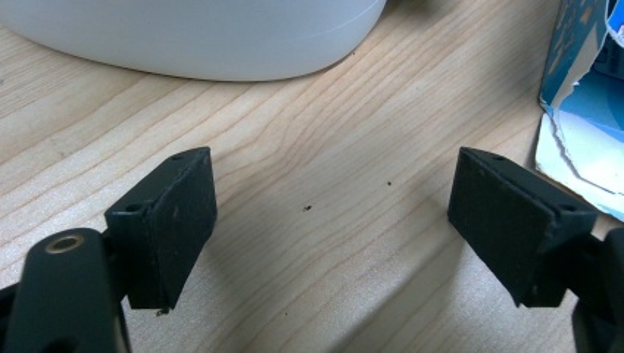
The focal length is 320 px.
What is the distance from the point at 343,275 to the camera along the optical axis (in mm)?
96

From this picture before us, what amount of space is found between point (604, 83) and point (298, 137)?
0.412 ft

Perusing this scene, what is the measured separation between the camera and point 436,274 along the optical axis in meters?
0.10

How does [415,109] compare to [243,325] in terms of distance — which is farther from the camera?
[415,109]

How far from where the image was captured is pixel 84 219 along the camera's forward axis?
10.3 cm

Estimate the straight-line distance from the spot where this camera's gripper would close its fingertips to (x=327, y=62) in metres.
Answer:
0.04

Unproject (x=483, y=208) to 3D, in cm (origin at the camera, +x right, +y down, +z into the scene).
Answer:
(4.4, 0.8, 8.1)

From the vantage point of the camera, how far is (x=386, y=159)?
113 mm

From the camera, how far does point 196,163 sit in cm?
8.3

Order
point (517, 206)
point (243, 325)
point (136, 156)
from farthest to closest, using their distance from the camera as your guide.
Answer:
point (136, 156) > point (243, 325) > point (517, 206)

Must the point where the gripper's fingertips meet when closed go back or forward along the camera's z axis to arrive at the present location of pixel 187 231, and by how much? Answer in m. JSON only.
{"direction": "back", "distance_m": 0.030}

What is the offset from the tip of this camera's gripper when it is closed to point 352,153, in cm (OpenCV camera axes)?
(1.0, -0.4, 0.6)

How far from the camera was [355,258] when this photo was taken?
9.9 centimetres

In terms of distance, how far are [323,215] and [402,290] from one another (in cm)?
3.3

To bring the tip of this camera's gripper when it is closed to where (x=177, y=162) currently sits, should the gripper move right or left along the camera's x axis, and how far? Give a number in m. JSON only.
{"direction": "left", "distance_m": 0.040}

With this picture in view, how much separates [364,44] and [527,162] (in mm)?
78

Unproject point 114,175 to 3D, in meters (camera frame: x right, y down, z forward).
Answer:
(-0.068, 0.000, 0.109)

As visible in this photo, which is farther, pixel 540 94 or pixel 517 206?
pixel 540 94

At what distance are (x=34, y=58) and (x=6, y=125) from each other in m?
0.03

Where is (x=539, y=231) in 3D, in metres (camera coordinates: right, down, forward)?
(0.046, 0.011, 0.064)

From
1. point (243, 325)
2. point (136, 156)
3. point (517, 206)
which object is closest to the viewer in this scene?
point (517, 206)

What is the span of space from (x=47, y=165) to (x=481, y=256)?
14.1 centimetres

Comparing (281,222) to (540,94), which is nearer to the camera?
(281,222)

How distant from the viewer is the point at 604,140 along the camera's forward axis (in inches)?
4.60

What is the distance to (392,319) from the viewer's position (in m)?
0.09

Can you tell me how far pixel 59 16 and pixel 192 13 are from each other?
2.00 inches

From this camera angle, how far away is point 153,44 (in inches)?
4.35
